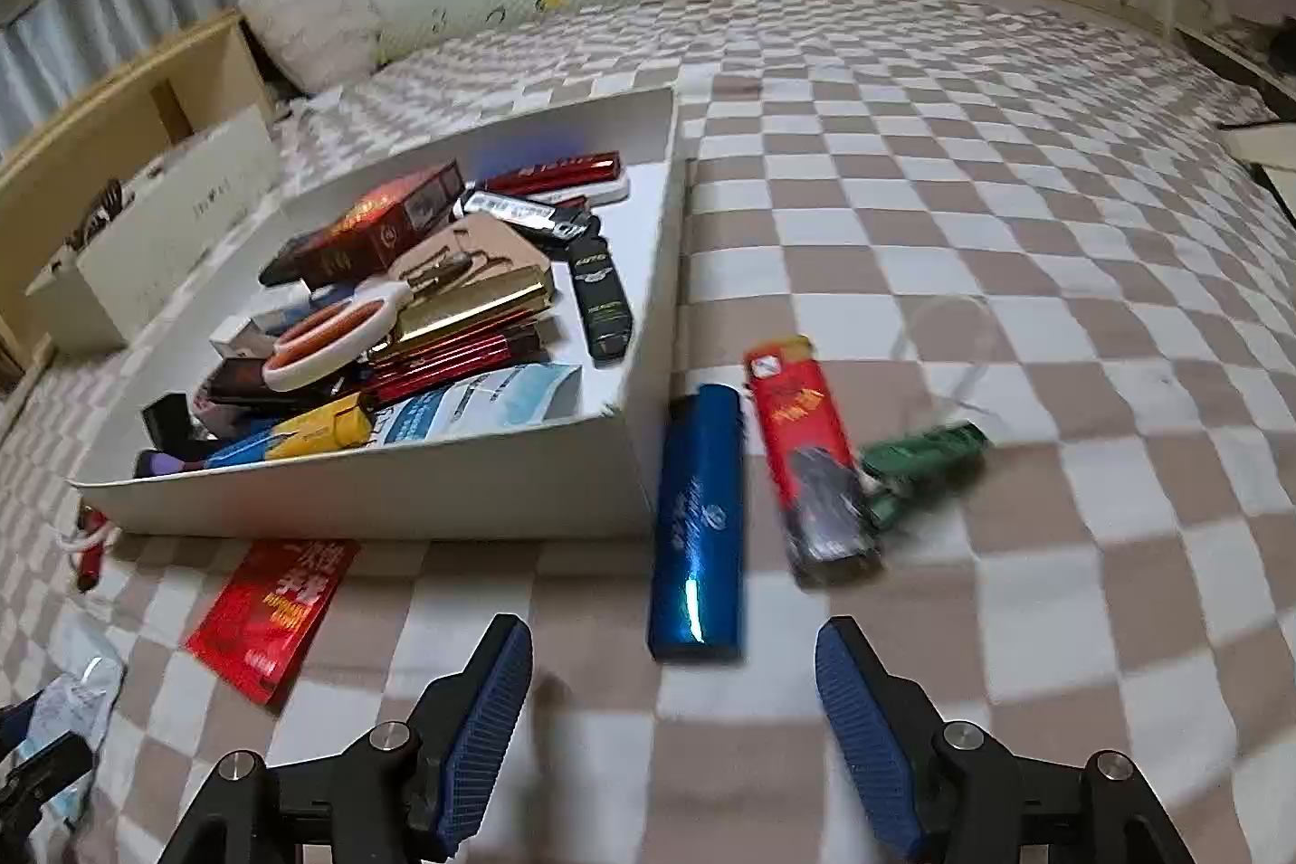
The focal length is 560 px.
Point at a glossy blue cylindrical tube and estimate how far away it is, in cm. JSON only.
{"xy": [703, 491], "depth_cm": 14.2}
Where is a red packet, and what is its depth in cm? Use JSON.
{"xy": [251, 638], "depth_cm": 14.0}
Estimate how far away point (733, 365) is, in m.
0.184
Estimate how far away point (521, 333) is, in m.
0.186
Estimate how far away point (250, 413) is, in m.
0.185
